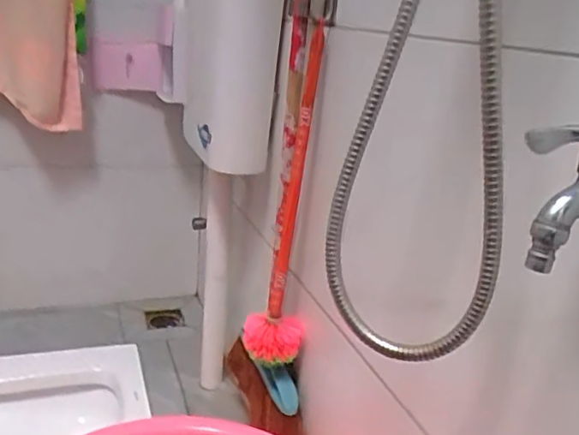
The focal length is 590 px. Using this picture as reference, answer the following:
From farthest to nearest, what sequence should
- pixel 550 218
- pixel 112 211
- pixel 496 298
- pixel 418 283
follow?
pixel 112 211
pixel 418 283
pixel 496 298
pixel 550 218

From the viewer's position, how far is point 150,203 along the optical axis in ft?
5.339

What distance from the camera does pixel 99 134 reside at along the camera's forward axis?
5.112ft

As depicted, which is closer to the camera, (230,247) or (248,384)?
(248,384)

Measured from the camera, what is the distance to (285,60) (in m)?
0.874

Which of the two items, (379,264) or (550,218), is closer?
(550,218)

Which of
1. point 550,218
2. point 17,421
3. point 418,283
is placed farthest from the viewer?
point 17,421

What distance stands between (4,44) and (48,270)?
0.693m

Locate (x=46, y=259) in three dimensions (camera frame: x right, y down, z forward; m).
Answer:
(-0.698, 0.119, 1.697)

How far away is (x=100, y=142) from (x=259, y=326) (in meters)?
0.874

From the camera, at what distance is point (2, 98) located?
1378 mm

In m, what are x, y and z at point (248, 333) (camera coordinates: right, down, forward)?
(-0.066, 0.188, 0.955)

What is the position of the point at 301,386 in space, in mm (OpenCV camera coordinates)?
(21, 281, 979)

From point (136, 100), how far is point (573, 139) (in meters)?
1.303

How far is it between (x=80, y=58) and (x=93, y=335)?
2.244ft

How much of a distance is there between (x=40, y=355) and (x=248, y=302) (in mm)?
520

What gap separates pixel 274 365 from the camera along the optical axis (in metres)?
0.931

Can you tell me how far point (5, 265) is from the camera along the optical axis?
1.685 m

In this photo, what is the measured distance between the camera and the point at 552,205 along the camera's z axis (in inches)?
13.89

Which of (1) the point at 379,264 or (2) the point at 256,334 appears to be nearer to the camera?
(1) the point at 379,264

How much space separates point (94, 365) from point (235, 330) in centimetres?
35.3

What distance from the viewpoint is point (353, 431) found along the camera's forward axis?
37.71 inches

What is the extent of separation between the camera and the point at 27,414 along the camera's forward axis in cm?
128.8
